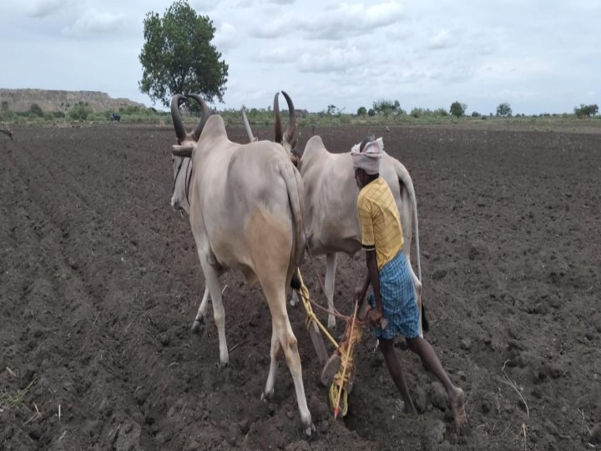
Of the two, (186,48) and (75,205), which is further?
(186,48)

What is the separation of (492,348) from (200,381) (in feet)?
8.91

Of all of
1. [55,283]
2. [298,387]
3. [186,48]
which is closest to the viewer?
[298,387]

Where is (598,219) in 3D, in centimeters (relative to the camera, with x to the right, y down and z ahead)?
(511, -11, 1036)

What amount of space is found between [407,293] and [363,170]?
94cm

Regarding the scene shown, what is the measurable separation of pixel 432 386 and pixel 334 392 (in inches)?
32.9

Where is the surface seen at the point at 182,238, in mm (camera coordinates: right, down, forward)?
(-1810, 198, 9250)

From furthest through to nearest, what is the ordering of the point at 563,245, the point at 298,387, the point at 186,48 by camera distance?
the point at 186,48 → the point at 563,245 → the point at 298,387

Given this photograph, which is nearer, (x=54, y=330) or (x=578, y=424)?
(x=578, y=424)

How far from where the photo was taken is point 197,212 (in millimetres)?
5379

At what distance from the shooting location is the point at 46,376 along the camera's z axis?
16.3 ft

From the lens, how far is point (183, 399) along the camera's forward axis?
15.3 ft

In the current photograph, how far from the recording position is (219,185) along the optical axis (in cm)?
480

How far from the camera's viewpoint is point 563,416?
15.2 feet

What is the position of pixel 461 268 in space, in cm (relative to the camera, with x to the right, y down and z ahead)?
(213, 57, 798)

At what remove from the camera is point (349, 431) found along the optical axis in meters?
4.25

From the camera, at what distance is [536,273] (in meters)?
7.77

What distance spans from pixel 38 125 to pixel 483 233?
120ft

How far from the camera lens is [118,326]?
19.8 ft

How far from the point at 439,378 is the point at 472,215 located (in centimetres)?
686

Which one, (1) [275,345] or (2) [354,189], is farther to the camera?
(2) [354,189]

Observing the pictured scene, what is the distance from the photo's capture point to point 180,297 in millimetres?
6812

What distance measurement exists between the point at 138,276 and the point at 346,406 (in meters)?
3.77
